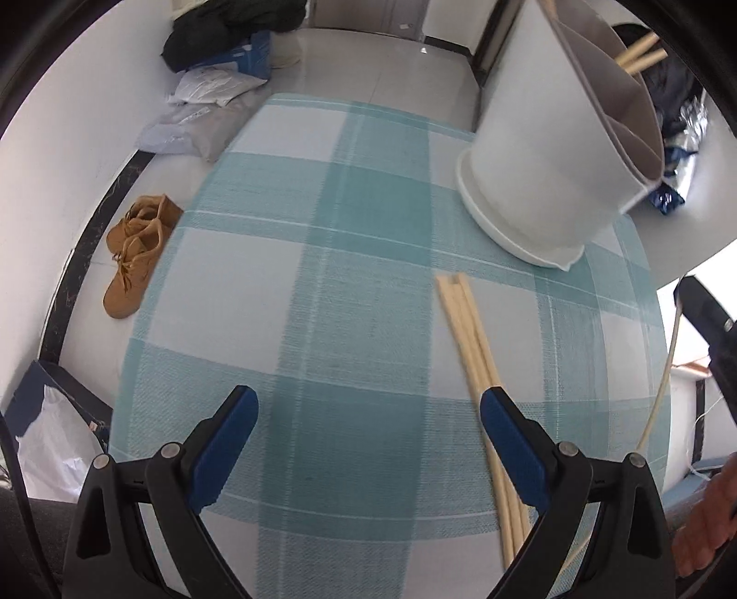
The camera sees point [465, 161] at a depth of 16.6 cm.
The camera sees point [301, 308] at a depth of 13.5 cm.
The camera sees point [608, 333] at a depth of 16.1 cm.
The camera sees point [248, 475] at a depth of 10.4 cm.
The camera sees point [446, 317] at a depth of 14.5 cm.
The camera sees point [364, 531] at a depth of 10.2 cm.
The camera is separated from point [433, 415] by 12.6 cm.
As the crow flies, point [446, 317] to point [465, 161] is 11.1 cm.
